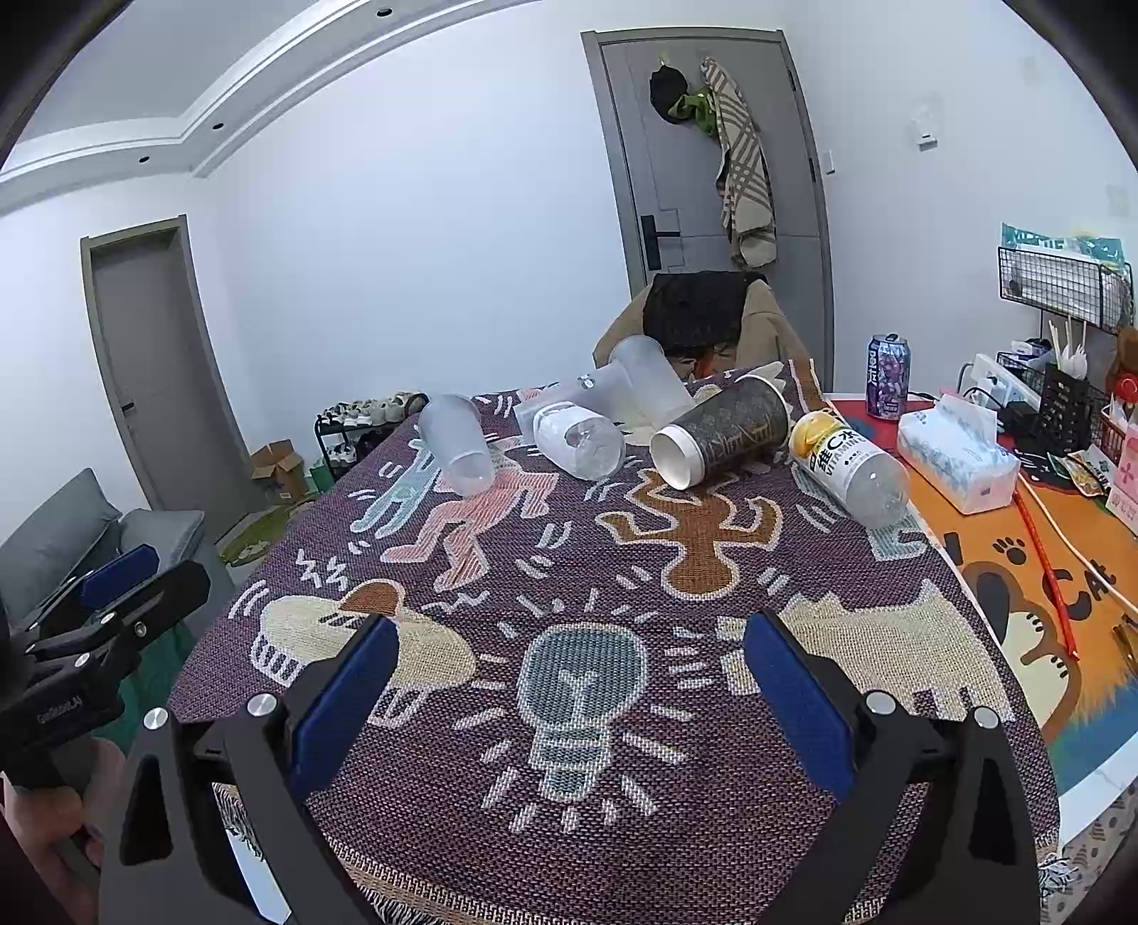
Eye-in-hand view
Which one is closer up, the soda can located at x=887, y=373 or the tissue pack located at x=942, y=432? The tissue pack
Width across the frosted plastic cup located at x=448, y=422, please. 6 centimeters
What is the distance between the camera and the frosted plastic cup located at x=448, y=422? 52 centimeters
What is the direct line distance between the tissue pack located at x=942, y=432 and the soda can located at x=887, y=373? 16 centimeters
